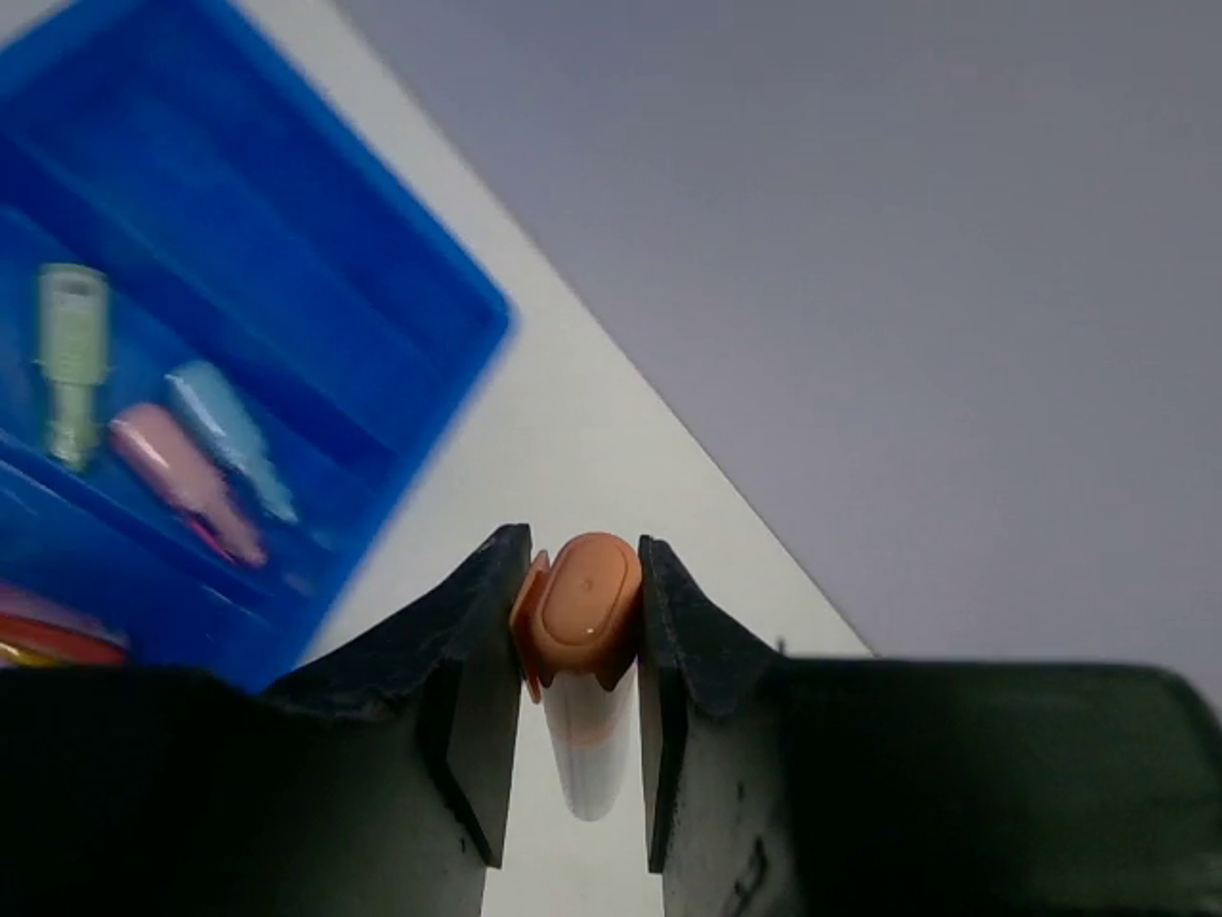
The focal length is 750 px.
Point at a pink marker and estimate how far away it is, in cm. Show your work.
Location: (146, 434)
Edge pixels: (124, 412), (262, 562)
Size in the image = sqrt((262 - 124)**2 + (562 - 412)**2) = 204 px
Actual size ~ 8.5 cm
Distance = focal length * actual size / size in the image = 750 * 8.5 / 204 = 31.2 cm
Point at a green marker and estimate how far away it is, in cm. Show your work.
Location: (69, 287)
Edge pixels: (70, 466), (74, 266)
Size in the image = sqrt((74 - 70)**2 + (466 - 266)**2) = 200 px
Actual size ~ 8.1 cm
Distance = focal length * actual size / size in the image = 750 * 8.1 / 200 = 30.4 cm
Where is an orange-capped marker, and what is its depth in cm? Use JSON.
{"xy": [575, 619], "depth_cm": 11.4}
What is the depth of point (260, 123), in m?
0.320
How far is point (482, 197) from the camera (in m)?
0.475
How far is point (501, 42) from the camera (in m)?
0.392
